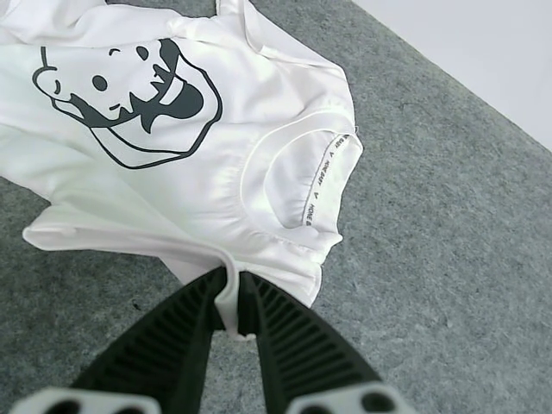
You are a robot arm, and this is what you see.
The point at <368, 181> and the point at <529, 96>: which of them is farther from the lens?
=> The point at <529, 96>
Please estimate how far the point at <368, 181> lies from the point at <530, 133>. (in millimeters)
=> 213mm
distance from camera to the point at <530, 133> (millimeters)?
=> 405mm
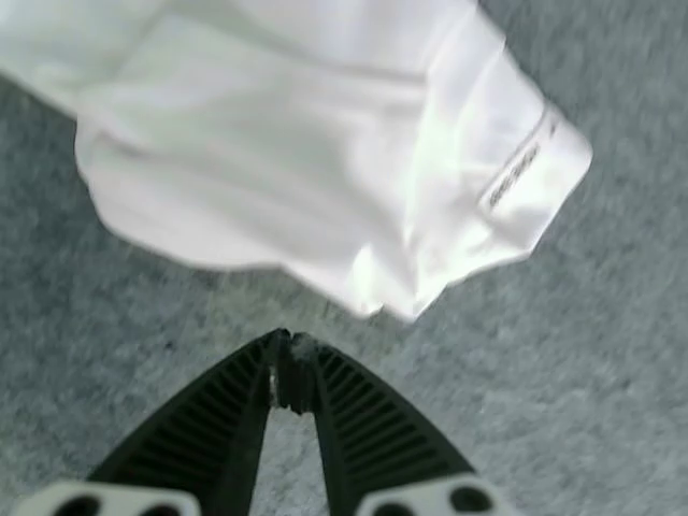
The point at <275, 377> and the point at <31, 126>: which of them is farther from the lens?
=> The point at <31, 126>
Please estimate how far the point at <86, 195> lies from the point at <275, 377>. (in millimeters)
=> 123mm
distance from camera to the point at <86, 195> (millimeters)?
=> 190mm
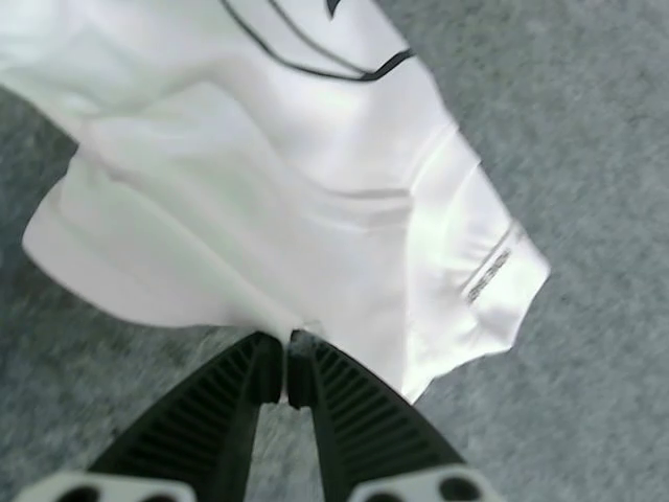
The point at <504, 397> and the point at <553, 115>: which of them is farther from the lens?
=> The point at <553, 115>
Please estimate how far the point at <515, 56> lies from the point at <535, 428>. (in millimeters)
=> 191mm
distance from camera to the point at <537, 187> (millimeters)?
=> 249mm
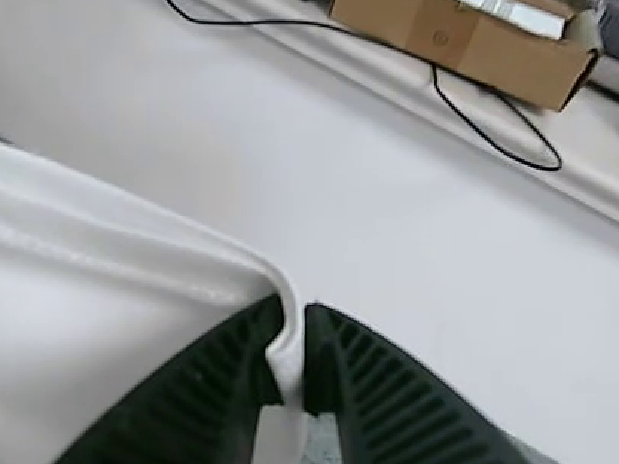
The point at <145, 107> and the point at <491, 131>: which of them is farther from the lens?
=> The point at <145, 107>
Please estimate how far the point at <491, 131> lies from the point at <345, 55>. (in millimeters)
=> 125mm
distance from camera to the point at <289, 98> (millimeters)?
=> 553mm
